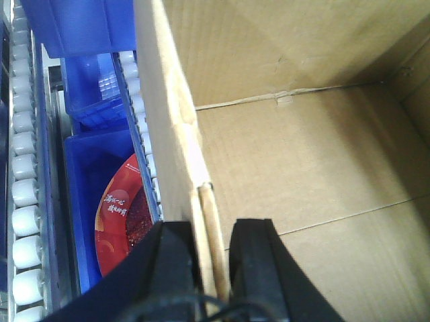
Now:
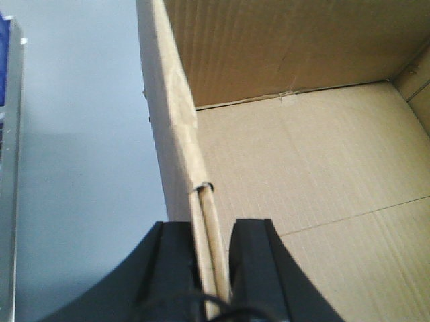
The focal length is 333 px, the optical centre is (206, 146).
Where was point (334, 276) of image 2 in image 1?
[332, 275]
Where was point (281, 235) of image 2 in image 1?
[280, 235]
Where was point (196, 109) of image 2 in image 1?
[195, 109]
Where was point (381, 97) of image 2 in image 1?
[378, 98]
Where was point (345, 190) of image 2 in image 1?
[342, 189]
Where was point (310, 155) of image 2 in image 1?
[308, 155]
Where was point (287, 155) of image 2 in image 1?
[285, 156]
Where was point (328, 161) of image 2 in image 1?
[325, 161]
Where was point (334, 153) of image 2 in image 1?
[332, 153]
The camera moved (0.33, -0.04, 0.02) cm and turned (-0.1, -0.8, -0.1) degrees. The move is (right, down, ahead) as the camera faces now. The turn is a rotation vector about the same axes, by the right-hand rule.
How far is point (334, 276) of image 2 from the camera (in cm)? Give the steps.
Same point in image 1: (332, 275)
Lens distortion: small
Corrected for the turn = (332, 275) rotated by (0.1, 0.8, 0.1) degrees = (337, 275)
Disparity in x = 337 − 334 = 3 px, too small to triangulate
Depth by eye ≈ 28.7 cm
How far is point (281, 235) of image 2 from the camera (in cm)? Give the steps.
Same point in image 1: (280, 235)
Lens distortion: small
Corrected for the turn = (280, 235) rotated by (0.1, 0.8, 0.1) degrees = (285, 235)
Disparity in x = 285 − 281 = 4 px, too small to triangulate
Depth by eye ≈ 29.6 cm
